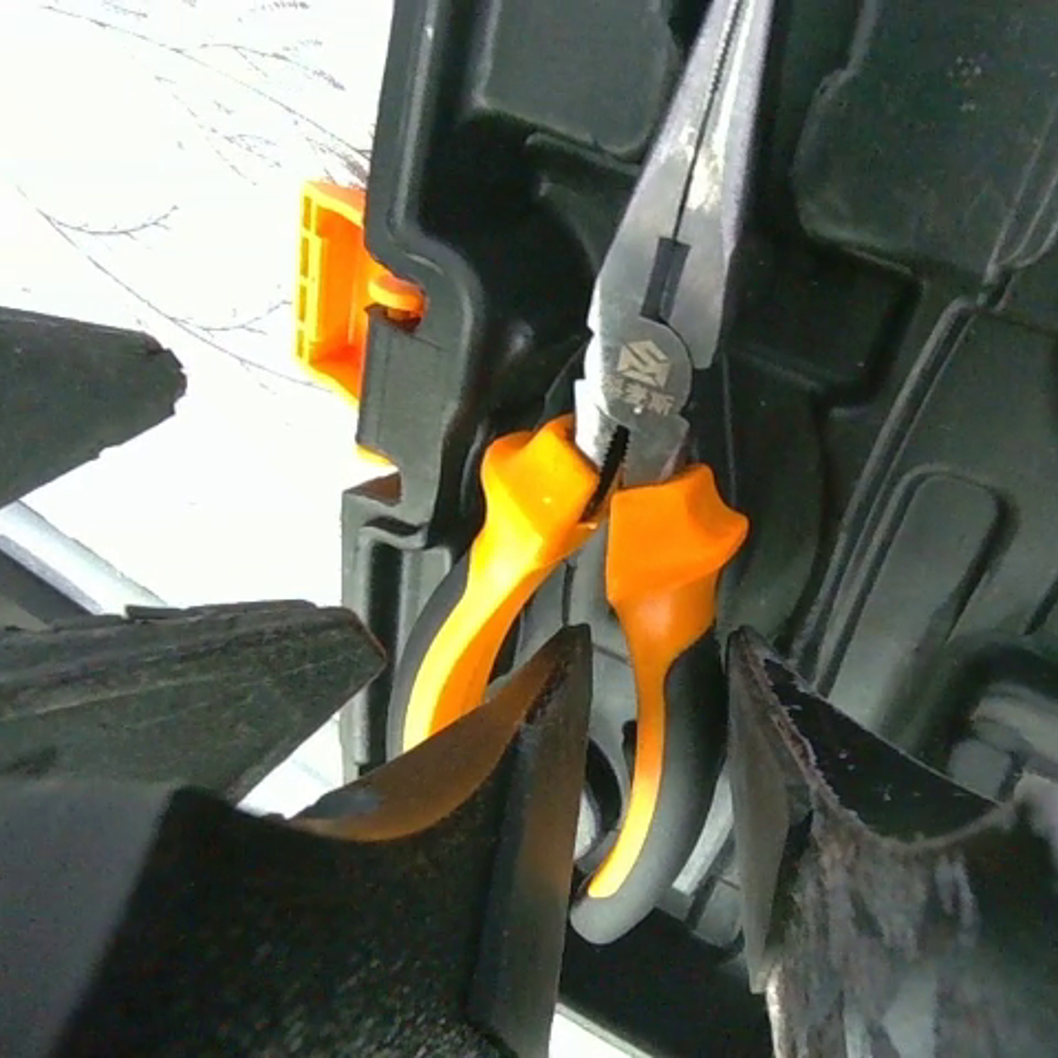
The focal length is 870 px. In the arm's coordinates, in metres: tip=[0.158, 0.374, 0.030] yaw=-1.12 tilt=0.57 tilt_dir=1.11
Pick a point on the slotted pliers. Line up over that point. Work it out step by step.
Slotted pliers: pixel (611, 461)
Where the gripper would land: (656, 646)
Gap right in the image ≈ -0.004 m
Gap up in the image ≈ 0.036 m
Image right, in the arm's axes = (cos(yaw), sin(yaw)) = (cos(-1.12), sin(-1.12)) = (0.436, -0.900)
Image up, in the arm's axes = (-sin(yaw), cos(yaw)) = (0.900, 0.436)
Move = gap right × image right + gap up × image up = -0.004 × (0.436, -0.900) + 0.036 × (0.900, 0.436) = (0.031, 0.019) m
New position = tip + move = (0.158, 0.374) + (0.031, 0.019) = (0.189, 0.393) m
Length of the move = √(0.031² + 0.019²) = 0.036 m
Already lined up (within 0.02 m)? 0.036 ≥ 0.02, so no
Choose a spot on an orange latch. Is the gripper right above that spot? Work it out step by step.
Orange latch: pixel (340, 281)
Where the gripper would land: (656, 646)
Gap right in the image ≈ -0.073 m
Gap up in the image ≈ 0.055 m
Image right, in the arm's axes = (cos(yaw), sin(yaw)) = (cos(-1.12), sin(-1.12)) = (0.436, -0.900)
Image up, in the arm's axes = (-sin(yaw), cos(yaw)) = (0.900, 0.436)
Move = gap right × image right + gap up × image up = -0.073 × (0.436, -0.900) + 0.055 × (0.900, 0.436) = (0.018, 0.090) m
New position = tip + move = (0.158, 0.374) + (0.018, 0.090) = (0.176, 0.464) m
Length of the move = √(0.018² + 0.090²) = 0.092 m
Lined up (within 0.02 m)? 0.092 ≥ 0.02, so no
